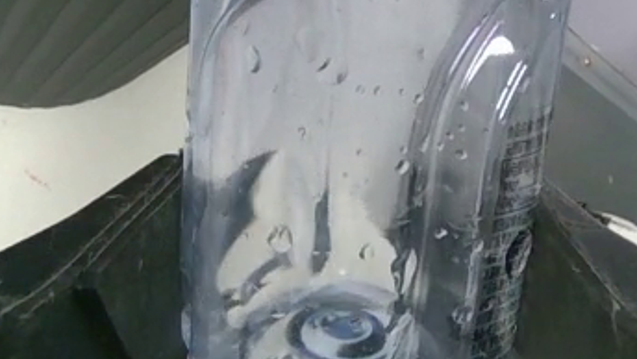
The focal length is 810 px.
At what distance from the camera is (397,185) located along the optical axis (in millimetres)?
103

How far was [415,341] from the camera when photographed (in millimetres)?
114

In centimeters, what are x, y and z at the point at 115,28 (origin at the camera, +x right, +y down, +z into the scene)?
(-7.9, -5.9, 31.6)

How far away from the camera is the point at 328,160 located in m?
0.10

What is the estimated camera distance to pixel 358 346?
114 mm

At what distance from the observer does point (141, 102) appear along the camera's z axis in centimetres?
48.7

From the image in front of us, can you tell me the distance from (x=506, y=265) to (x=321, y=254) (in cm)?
2.6

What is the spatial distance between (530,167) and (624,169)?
2.106ft

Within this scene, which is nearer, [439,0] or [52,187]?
[439,0]

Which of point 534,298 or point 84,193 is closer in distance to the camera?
point 534,298

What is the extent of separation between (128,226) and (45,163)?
0.37 m

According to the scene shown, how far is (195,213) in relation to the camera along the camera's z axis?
118 mm

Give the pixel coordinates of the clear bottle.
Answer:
(376, 39)

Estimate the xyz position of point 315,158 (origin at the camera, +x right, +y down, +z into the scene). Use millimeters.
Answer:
(0, -3, 101)

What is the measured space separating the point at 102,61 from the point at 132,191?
263 mm

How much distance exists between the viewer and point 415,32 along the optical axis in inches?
3.63

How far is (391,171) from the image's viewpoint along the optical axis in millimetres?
102
